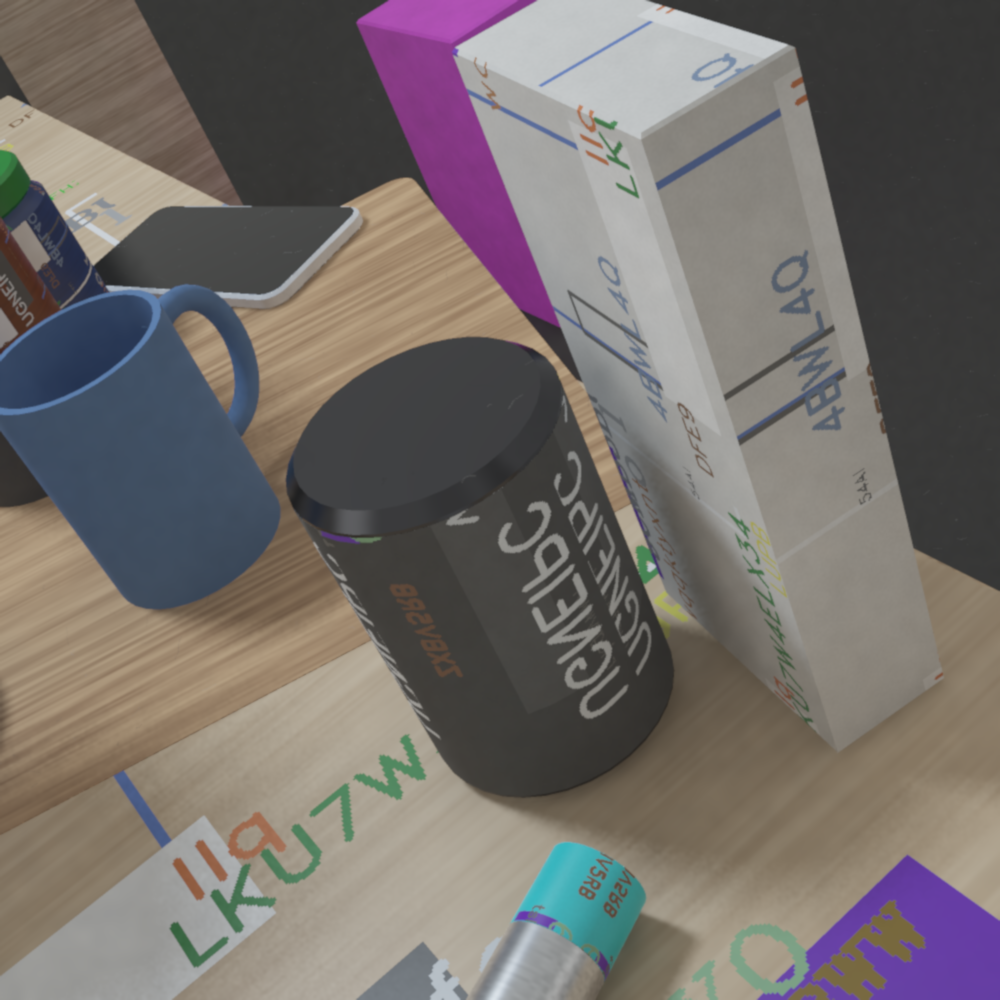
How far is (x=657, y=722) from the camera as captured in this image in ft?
1.271

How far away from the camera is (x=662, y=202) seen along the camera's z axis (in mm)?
263

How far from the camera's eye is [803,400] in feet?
0.991

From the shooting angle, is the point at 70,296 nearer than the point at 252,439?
No

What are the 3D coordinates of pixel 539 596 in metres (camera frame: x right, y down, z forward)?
(0.010, 0.024, 0.342)

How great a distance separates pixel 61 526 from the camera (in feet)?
1.922

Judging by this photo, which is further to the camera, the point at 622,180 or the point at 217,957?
the point at 217,957

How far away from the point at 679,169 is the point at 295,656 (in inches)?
10.17

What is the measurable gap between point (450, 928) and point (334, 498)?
12.0 centimetres

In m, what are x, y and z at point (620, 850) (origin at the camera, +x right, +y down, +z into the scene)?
(0.031, 0.092, 0.366)

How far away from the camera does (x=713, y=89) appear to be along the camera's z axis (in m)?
0.258

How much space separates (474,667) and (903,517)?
0.363 ft

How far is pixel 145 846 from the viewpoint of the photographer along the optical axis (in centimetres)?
42.8

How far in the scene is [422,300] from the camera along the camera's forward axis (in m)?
0.621

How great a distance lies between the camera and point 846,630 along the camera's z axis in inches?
13.50

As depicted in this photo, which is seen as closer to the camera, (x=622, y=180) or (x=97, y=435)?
(x=622, y=180)

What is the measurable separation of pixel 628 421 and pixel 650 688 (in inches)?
2.94
